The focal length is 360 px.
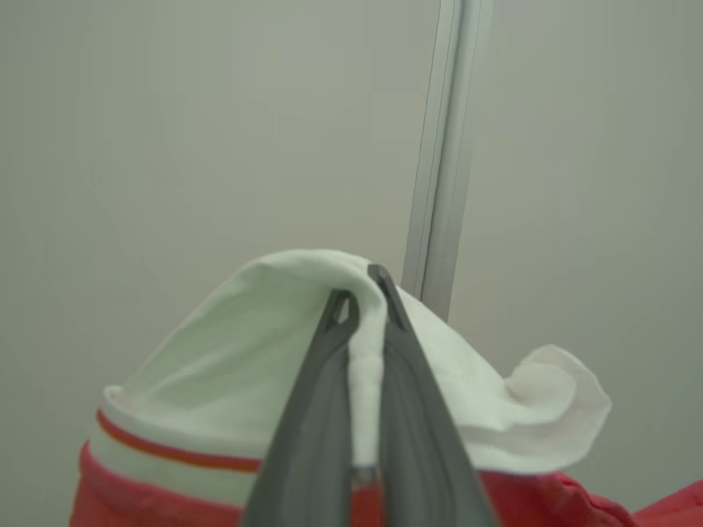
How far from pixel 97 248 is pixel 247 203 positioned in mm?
138

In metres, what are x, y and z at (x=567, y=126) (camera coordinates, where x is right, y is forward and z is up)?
(0.289, 0.454, 0.183)

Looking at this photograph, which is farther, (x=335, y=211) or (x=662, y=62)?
(x=662, y=62)

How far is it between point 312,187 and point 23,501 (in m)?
0.393

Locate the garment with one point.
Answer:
(233, 366)

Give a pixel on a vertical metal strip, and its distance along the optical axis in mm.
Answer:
[442, 147], 418 mm

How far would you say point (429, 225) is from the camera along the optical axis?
0.419m

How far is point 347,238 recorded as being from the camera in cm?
39.3

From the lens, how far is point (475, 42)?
0.408 m

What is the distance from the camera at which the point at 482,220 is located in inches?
17.16

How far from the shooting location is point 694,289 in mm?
533

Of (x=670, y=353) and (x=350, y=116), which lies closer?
(x=350, y=116)

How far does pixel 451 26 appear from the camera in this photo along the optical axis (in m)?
0.407

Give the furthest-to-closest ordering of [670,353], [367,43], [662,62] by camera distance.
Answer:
[670,353]
[662,62]
[367,43]

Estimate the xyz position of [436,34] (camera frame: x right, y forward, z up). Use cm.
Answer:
(10.1, 41.0, 27.4)

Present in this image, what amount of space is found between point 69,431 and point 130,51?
35.2 cm

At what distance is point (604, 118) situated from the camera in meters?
0.466

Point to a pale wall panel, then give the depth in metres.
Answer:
(124, 147), 0.333 metres

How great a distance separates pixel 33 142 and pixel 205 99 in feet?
0.493

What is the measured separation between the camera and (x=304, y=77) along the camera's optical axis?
375 mm
